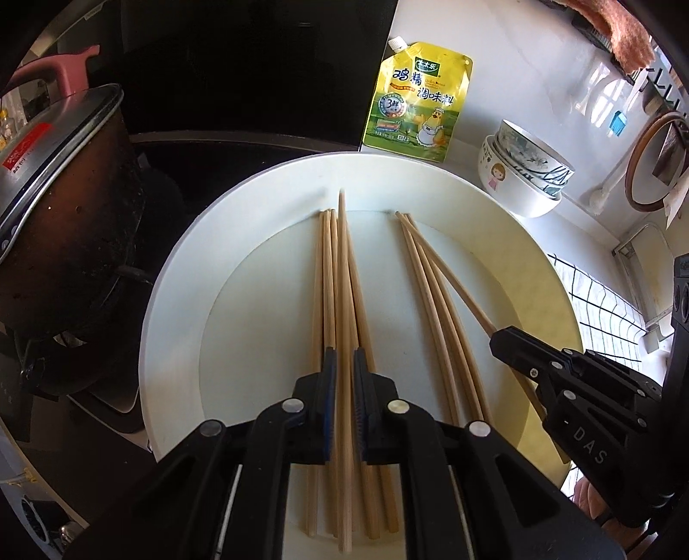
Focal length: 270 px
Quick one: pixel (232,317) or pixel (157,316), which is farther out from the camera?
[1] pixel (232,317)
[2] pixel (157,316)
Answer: [1]
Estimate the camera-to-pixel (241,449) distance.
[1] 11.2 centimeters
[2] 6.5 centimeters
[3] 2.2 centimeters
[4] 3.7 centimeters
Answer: [2]
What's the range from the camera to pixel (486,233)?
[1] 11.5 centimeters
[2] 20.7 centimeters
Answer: [2]
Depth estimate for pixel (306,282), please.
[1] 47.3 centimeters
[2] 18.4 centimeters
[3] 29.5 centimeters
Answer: [2]
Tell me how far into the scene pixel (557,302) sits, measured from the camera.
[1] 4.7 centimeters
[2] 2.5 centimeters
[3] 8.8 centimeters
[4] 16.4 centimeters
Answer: [4]
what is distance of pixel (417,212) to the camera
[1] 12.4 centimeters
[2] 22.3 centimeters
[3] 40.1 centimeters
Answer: [2]
